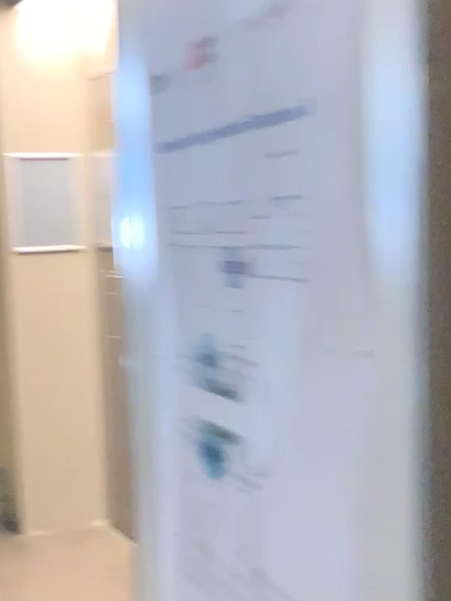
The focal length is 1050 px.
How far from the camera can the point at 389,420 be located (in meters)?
1.19

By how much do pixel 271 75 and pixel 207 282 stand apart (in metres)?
0.42

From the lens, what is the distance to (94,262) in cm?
498

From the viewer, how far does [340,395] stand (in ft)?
4.28

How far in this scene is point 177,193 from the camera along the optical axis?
6.14ft

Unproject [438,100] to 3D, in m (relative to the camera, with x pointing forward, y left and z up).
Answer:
(1.40, -0.29, 0.27)

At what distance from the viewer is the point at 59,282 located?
495cm

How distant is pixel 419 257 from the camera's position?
1.11m

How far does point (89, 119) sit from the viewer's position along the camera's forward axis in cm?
490

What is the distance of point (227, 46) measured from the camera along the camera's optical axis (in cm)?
160

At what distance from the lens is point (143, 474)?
7.36 feet

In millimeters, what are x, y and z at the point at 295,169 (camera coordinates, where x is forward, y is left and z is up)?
(1388, -93, 173)

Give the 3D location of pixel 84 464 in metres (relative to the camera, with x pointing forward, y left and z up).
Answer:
(5.00, 0.67, -0.78)
